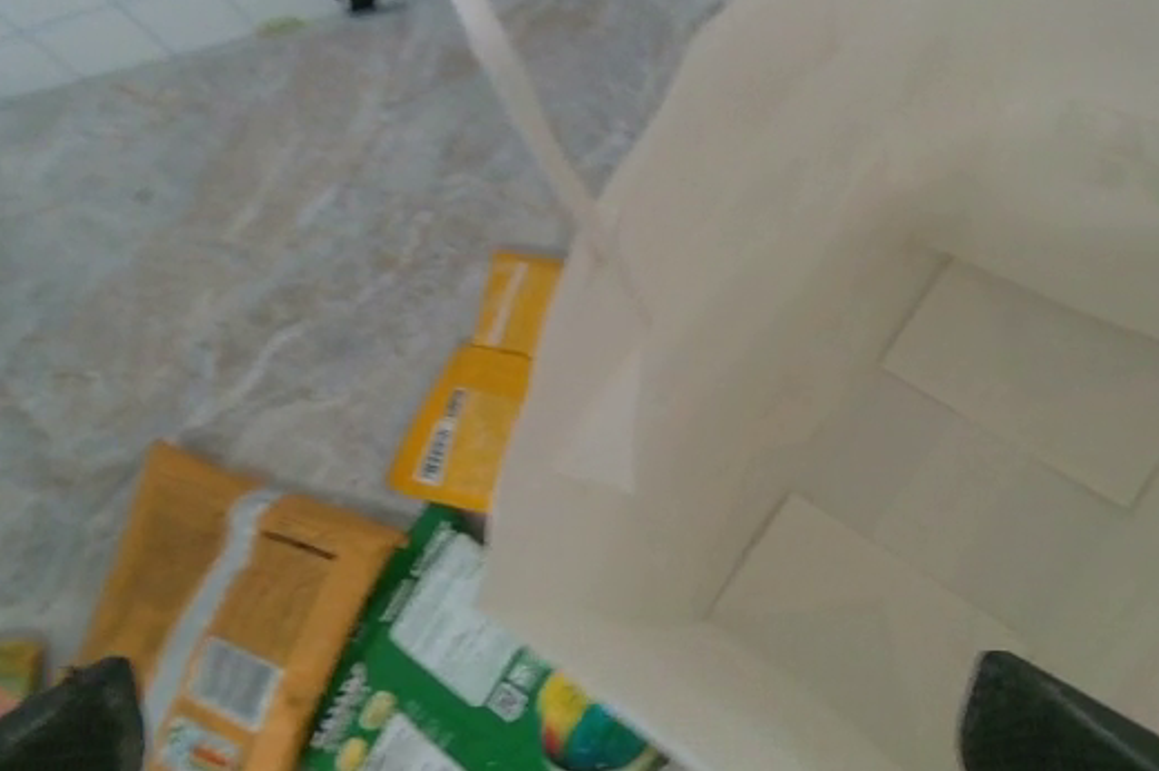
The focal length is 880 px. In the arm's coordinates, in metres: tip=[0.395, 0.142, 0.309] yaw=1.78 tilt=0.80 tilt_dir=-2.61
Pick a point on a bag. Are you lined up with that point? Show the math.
Bag: at (881, 411)
Spot straight below the gripper: (774, 662)
Gap right in the picture ≈ 0.053 m
Gap up in the picture ≈ 0.104 m
Picture right, in the arm's axes = (cos(yaw), sin(yaw)) = (cos(1.78), sin(1.78)) = (-0.208, 0.978)
Picture up, in the arm's axes = (-sin(yaw), cos(yaw)) = (-0.978, -0.208)
Move = gap right × picture right + gap up × picture up = 0.053 × (-0.208, 0.978) + 0.104 × (-0.978, -0.208) = (-0.113, 0.030) m
Goal = tip + move = (0.395, 0.142) + (-0.113, 0.030) = (0.282, 0.172) m
Distance to move = √((-0.113)² + 0.030²) = 0.117 m
Lined up (within 0.02 m)? 0.117 ≥ 0.02, so no
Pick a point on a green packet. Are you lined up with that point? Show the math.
Green packet: at (466, 752)
Spot straight below the gripper: (774, 662)
Gap right in the picture ≈ -0.125 m
Gap up in the picture ≈ -0.036 m
Picture right, in the arm's axes = (cos(yaw), sin(yaw)) = (cos(1.78), sin(1.78)) = (-0.208, 0.978)
Picture up, in the arm's axes = (-sin(yaw), cos(yaw)) = (-0.978, -0.208)
Move = gap right × picture right + gap up × picture up = -0.125 × (-0.208, 0.978) + (-0.036) × (-0.978, -0.208) = (0.061, -0.115) m
Goal = tip + move = (0.395, 0.142) + (0.061, -0.115) = (0.456, 0.027) m
Distance to move = √(0.061² + (-0.115)²) = 0.130 m
Lined up (within 0.02 m)? 0.130 ≥ 0.02, so no
